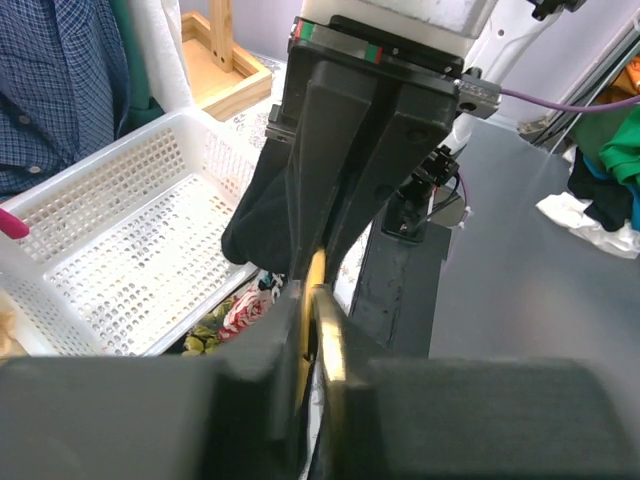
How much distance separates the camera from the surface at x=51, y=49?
about 40.5 cm
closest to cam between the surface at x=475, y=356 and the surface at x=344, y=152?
the surface at x=344, y=152
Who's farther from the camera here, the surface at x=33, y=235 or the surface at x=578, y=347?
the surface at x=578, y=347
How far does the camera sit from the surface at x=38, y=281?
about 50.9 cm
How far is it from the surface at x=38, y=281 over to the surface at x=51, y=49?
about 28.7 cm
